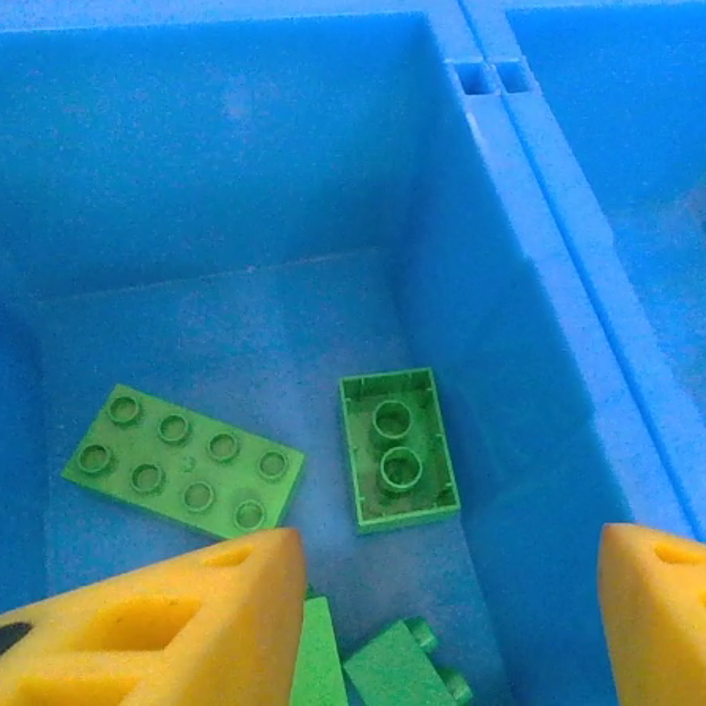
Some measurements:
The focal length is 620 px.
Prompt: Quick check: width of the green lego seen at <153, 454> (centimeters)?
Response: about 3.0 cm

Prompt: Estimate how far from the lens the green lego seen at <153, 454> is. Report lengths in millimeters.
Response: about 185 mm

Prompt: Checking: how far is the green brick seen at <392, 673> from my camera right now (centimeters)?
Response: about 16.0 cm

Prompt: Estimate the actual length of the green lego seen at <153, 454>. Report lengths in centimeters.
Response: about 6.4 cm

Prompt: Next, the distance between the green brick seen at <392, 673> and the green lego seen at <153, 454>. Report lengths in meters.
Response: about 0.094 m

